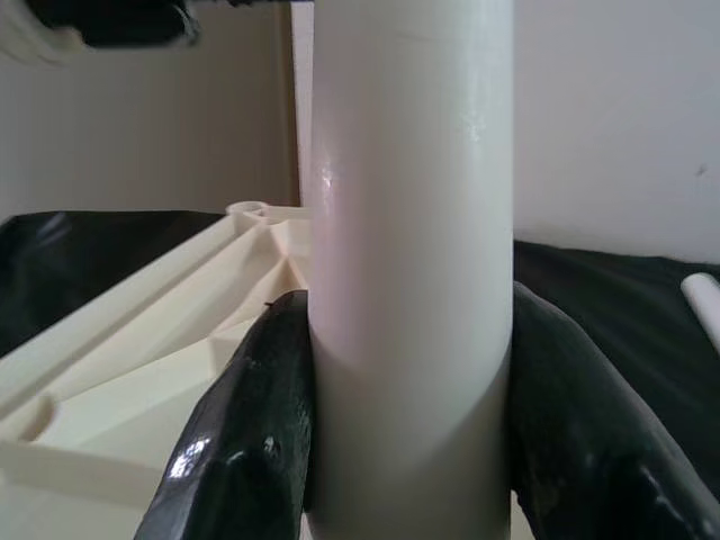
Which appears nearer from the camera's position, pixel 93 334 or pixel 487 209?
pixel 487 209

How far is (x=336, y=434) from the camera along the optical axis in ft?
0.226

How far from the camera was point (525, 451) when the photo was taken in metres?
0.063

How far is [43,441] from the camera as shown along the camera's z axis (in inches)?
10.48

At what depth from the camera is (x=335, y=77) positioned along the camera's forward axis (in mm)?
68

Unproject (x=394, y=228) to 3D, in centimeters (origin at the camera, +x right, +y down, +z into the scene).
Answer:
(0.5, -0.5, 6.4)

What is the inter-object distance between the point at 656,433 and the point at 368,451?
0.038 metres

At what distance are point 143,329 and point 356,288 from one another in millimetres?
380

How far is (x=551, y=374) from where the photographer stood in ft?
0.206

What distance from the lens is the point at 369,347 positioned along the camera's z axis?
0.065 m

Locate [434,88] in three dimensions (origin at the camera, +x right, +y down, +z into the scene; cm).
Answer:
(1.0, -2.5, 6.3)

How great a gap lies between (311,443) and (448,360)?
0.088ft

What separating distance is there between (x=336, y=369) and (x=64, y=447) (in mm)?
276

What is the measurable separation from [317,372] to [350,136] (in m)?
0.036

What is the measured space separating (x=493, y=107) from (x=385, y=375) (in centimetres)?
4.2

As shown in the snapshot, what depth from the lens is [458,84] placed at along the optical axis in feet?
0.209

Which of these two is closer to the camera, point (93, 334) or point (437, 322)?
point (437, 322)

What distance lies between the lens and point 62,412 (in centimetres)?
28.9

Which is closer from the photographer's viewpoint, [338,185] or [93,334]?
[338,185]

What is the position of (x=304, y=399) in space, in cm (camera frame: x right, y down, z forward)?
(-0.8, 2.0, 6.7)

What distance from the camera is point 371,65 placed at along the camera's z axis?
0.064m
